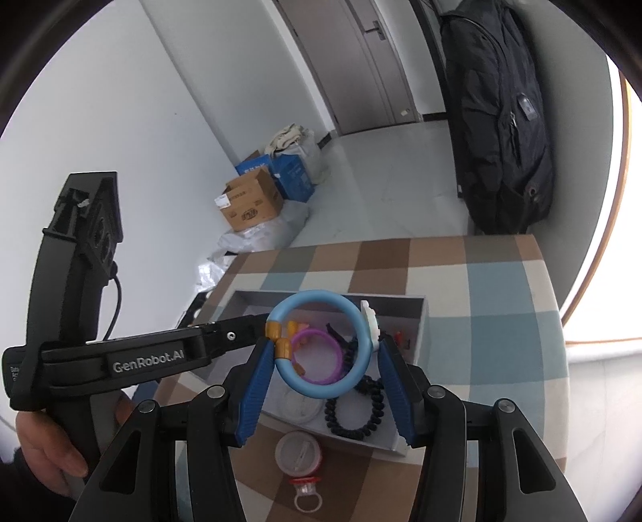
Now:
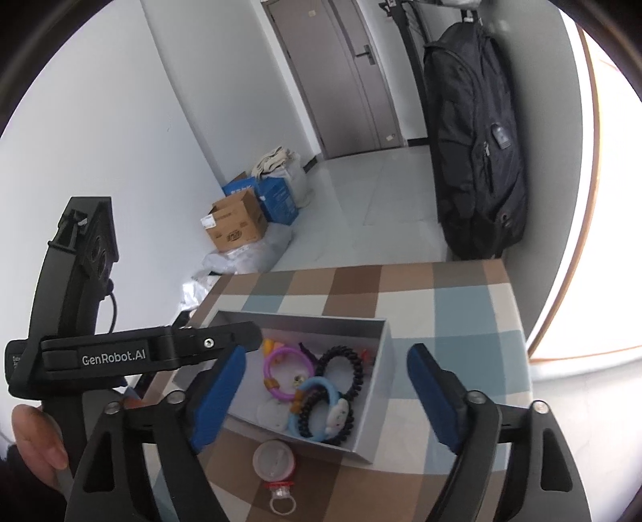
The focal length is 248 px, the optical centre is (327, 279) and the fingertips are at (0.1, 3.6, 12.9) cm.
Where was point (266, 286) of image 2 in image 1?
[285, 264]
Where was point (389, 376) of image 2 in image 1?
[425, 361]
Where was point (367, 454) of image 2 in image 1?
[399, 447]
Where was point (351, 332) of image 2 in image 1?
[383, 311]
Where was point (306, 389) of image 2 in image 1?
[334, 375]
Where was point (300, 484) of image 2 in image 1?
[327, 479]
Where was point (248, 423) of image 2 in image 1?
[268, 413]
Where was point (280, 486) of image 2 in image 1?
[305, 482]
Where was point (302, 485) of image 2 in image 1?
[329, 480]
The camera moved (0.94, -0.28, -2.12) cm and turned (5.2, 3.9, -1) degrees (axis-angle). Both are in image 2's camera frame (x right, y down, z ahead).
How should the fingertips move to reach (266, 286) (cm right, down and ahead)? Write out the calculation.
In image 1: (285, 264)
Lens distortion: small
Corrected for the turn = (285, 264) rotated by (-5.2, -3.9, 1) degrees = (268, 286)
Shift in x = 268 - 266 = 2 px, too small to triangulate
Estimated depth: about 35.9 cm
Right of the camera: about -9.1 cm
Down from the camera: about 1.1 cm
From the fingertips = (right, down, depth) - fingertips = (-9.1, 1.1, 35.9) - (0.1, 3.6, 12.9) = (-9.2, -2.5, 23.0) cm
Between the fingers? no
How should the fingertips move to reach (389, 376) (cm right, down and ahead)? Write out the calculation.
In image 1: (425, 361)
Lens distortion: too large to triangulate
Estimated depth: about 18.0 cm
Right of the camera: about 4.8 cm
Down from the camera: about 7.6 cm
From the fingertips = (right, down, depth) - fingertips = (4.8, 7.6, 18.0) - (0.1, 3.6, 12.9) = (4.7, 4.0, 5.1) cm
Between the fingers? no
